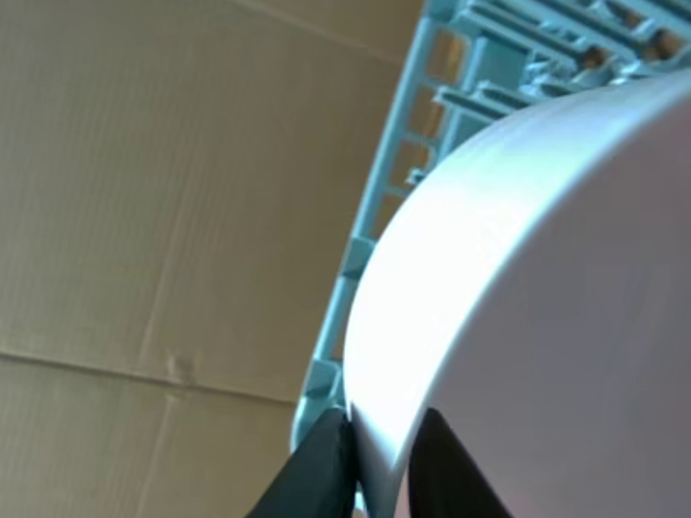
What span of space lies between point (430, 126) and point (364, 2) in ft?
0.710

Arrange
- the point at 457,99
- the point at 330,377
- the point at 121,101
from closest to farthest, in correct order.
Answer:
the point at 457,99, the point at 330,377, the point at 121,101

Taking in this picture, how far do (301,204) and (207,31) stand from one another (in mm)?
185

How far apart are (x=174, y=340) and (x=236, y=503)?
21.0 centimetres

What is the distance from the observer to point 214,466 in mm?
619

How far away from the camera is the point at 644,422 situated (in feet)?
0.474

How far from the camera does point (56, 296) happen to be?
21.17 inches

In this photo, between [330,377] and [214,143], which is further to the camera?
[214,143]

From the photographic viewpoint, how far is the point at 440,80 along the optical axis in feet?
1.254

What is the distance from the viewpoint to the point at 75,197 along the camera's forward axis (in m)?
0.520

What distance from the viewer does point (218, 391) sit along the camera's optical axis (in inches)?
23.58

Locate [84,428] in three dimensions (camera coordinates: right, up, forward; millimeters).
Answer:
(-265, -172, 575)

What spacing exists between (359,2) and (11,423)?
535 mm

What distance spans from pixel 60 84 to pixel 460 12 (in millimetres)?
354

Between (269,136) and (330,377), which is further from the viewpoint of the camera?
(269,136)

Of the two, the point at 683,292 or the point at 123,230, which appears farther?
the point at 123,230

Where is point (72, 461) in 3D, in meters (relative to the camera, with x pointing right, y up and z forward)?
(-0.279, -0.207, 0.581)

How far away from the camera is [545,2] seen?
0.278 metres

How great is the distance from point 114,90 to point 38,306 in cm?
21.6

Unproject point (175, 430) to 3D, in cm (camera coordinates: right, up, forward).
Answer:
(-18.0, -18.2, 59.9)

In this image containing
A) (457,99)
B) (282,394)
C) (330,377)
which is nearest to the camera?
(457,99)

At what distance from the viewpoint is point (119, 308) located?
55.4cm

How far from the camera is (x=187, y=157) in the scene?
53.3 centimetres
